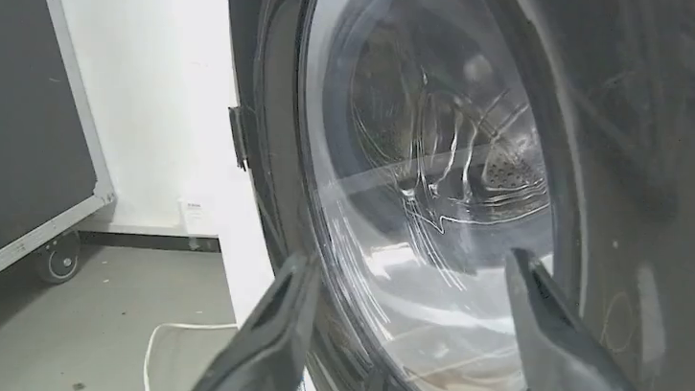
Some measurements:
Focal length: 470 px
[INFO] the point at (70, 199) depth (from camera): 117 centimetres
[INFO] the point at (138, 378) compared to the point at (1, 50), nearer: The point at (138, 378)
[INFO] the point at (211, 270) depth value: 120 centimetres
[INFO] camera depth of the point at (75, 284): 121 centimetres
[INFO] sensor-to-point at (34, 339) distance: 101 centimetres
